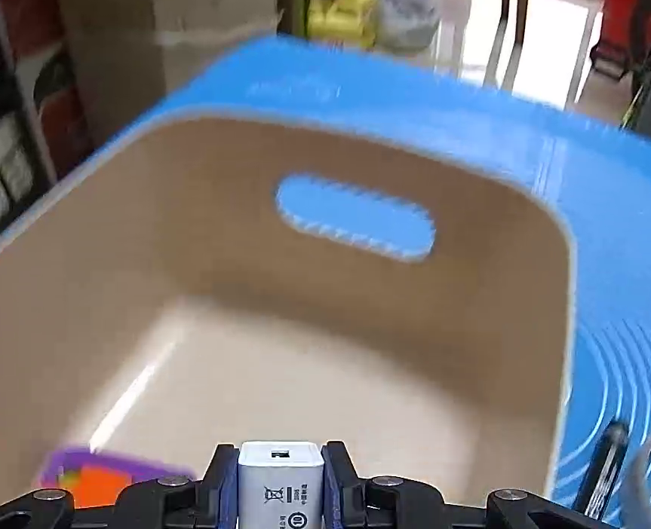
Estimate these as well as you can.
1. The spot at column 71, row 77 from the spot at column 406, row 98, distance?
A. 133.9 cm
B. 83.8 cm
B. 83.8 cm
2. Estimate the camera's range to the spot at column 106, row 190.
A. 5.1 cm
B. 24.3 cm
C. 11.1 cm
B. 24.3 cm
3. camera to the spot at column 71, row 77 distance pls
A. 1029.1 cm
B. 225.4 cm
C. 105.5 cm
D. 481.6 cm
C. 105.5 cm
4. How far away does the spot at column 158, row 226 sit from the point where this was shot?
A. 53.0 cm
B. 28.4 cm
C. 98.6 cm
B. 28.4 cm
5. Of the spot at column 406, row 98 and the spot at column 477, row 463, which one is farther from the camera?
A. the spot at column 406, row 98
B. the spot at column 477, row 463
A. the spot at column 406, row 98
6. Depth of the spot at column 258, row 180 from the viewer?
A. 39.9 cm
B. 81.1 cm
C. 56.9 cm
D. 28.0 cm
D. 28.0 cm
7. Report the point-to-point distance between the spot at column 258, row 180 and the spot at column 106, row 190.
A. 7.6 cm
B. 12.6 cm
A. 7.6 cm
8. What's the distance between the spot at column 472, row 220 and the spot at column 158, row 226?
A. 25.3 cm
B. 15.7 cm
B. 15.7 cm
